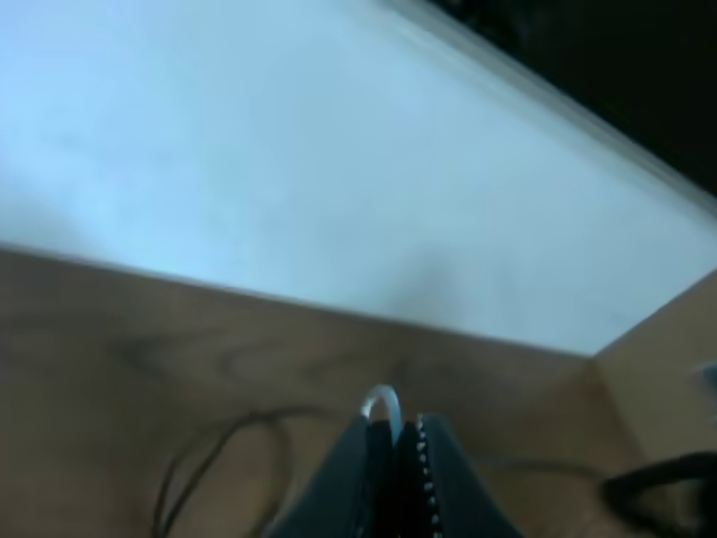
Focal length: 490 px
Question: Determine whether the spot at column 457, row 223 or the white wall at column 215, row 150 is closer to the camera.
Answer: The nearer one is the white wall at column 215, row 150.

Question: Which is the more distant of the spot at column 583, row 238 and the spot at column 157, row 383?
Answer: Looks like the spot at column 583, row 238.

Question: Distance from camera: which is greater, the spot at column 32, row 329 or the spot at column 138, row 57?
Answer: The spot at column 32, row 329 is more distant.

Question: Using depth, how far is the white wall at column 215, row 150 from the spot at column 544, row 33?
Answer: Around 366 mm, point to point.

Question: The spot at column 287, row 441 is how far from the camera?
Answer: 516 mm or so.

